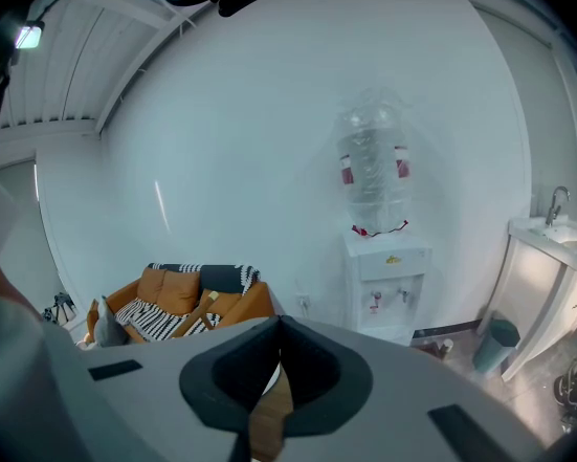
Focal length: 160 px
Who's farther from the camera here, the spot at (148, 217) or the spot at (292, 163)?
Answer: The spot at (148, 217).
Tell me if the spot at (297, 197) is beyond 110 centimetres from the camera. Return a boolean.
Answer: False
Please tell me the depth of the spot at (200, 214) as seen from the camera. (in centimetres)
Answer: 104.6 centimetres.
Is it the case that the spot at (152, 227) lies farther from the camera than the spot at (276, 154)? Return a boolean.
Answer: True
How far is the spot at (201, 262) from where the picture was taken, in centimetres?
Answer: 117.9 centimetres.
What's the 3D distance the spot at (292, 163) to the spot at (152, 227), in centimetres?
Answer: 153.6 centimetres.
